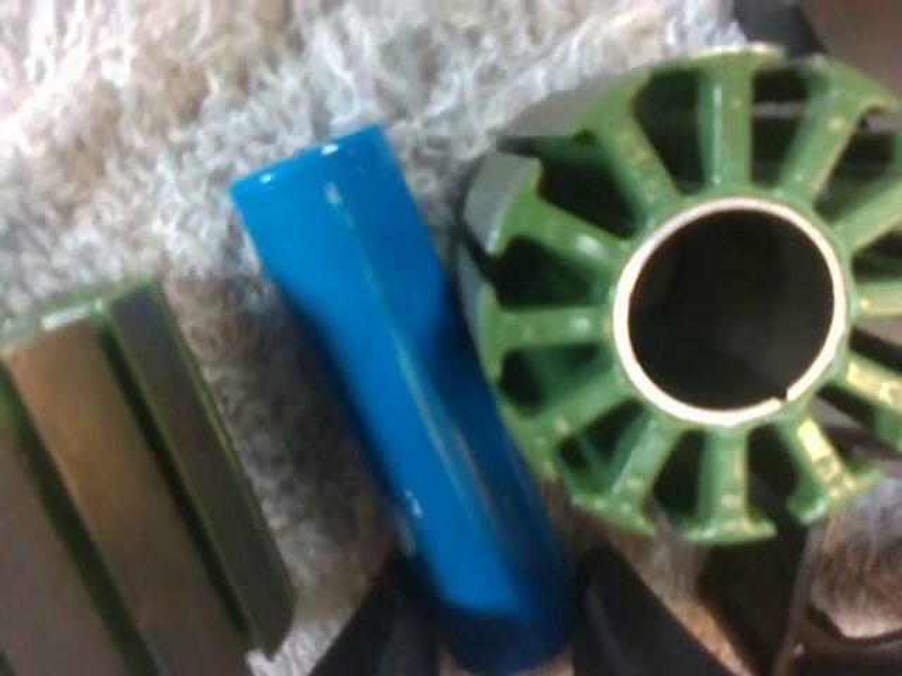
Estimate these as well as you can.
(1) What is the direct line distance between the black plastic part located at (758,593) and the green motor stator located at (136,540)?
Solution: 6.9 cm
